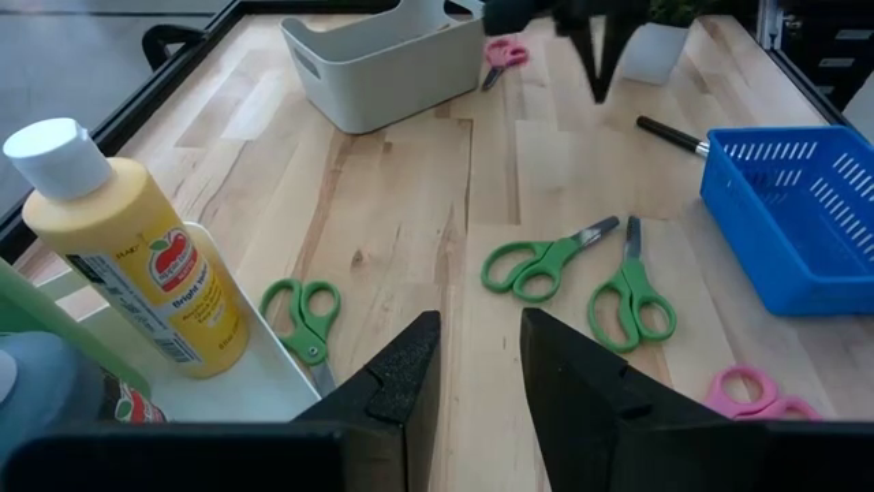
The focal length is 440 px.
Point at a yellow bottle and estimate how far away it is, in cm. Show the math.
Position in the image: (99, 212)
Opposite edges: (91, 282), (167, 200)
Apparent span = sqrt((167 - 91)^2 + (282 - 200)^2) = 112 px
Physical span: about 4.8 cm
Depth = focal length * physical span / apparent span = 440 * 4.8 / 112 = 18.9 cm
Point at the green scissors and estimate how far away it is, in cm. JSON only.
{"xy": [630, 284], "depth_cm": 31.2}
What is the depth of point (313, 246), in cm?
35.4
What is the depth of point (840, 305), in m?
0.279
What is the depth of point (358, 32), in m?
0.507
